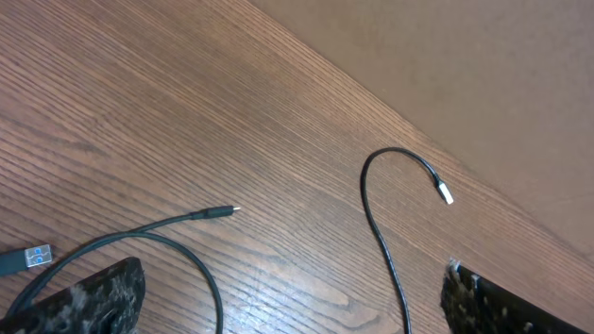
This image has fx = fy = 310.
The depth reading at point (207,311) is 239 mm.
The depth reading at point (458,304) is 86 mm.
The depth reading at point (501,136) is 387 mm.
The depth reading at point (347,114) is 383 mm.
